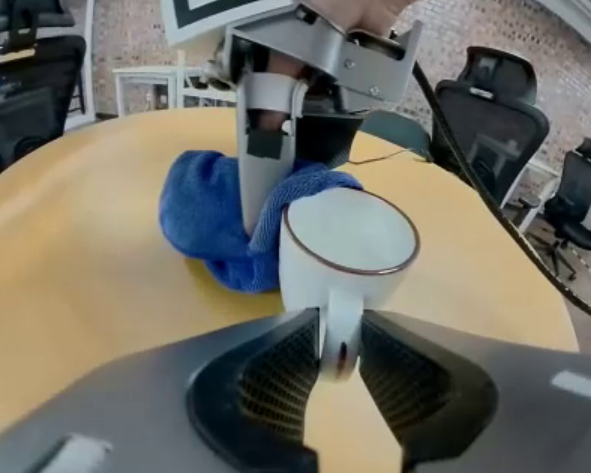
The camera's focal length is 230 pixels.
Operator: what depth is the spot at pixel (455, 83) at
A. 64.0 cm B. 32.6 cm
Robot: A. 64.0 cm
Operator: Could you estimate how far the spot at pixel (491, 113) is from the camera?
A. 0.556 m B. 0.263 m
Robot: A. 0.556 m
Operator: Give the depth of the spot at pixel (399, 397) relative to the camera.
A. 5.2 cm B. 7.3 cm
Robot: B. 7.3 cm
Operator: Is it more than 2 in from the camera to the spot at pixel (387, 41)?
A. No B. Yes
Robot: B. Yes
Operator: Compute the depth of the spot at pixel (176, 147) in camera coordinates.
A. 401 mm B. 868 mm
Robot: A. 401 mm
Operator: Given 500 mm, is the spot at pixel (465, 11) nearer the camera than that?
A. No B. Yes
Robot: A. No
